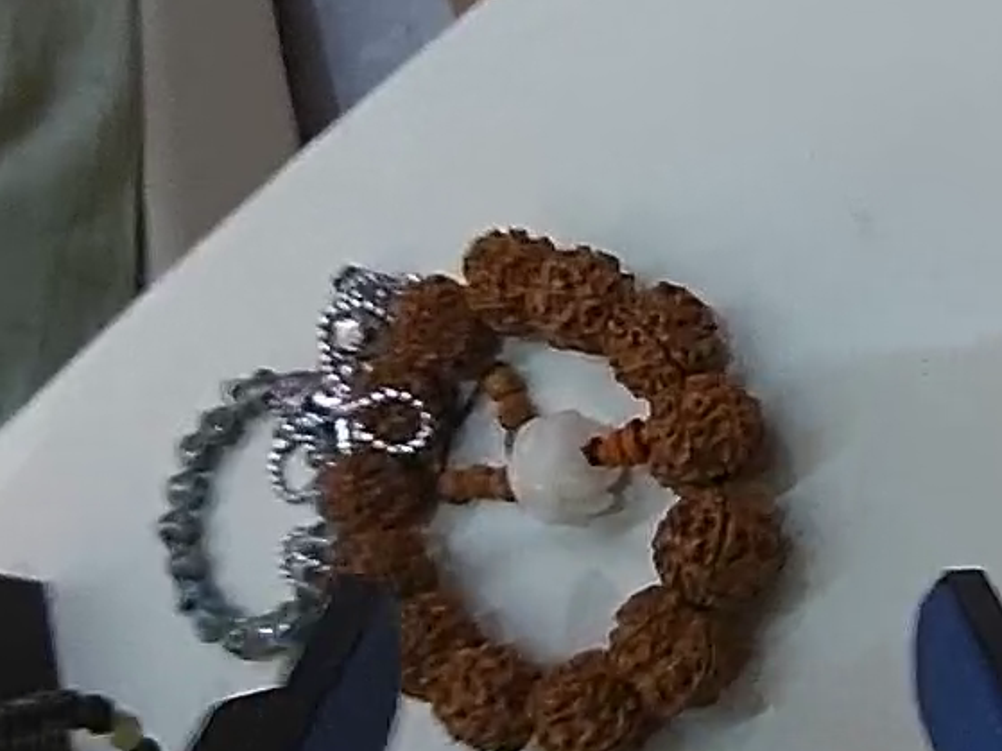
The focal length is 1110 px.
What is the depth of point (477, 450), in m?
0.205
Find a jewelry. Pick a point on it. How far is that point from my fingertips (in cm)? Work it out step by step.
Where the fingertips would meet: at (656, 620), depth ~ 12.9 cm
Jewelry: at (676, 647), depth ~ 15.5 cm
Ahead = object depth - fingertip depth = 15.5 - 12.9 = 2.6 cm
Right of the fingertips ~ 0.3 cm
Down from the fingertips ~ 1.1 cm
Total distance = sqrt(ahead**2 + right**2 + down**2) = sqrt(2.6**2 + 0.3**2 + 1.1**2) = 2.8 cm
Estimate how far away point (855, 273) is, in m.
0.173
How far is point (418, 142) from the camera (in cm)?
23.8
